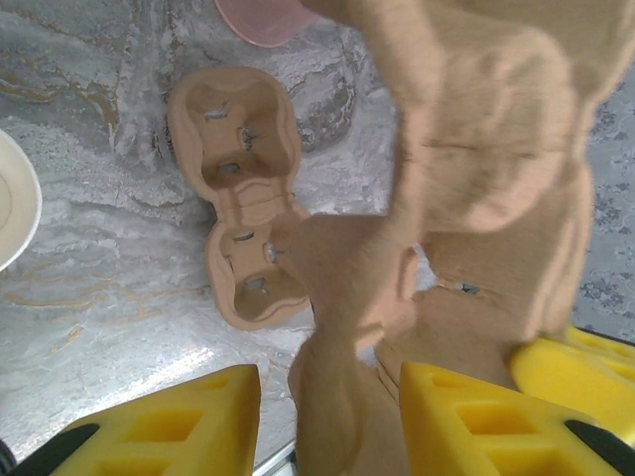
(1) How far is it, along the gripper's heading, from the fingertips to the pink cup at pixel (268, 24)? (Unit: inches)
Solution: 11.9 inches
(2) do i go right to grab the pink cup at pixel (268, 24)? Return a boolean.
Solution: False
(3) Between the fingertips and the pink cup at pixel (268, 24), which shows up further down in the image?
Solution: The fingertips
